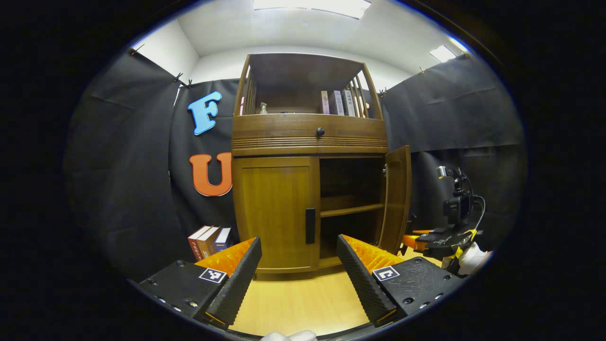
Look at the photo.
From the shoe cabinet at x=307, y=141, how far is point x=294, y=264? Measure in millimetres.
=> 483
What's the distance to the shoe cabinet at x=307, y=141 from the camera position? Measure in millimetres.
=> 444
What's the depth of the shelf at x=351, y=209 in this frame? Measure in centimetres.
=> 49.9
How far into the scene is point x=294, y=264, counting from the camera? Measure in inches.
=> 17.8
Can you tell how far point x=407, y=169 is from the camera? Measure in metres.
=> 0.352
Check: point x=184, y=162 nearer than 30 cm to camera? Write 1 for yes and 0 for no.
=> 0
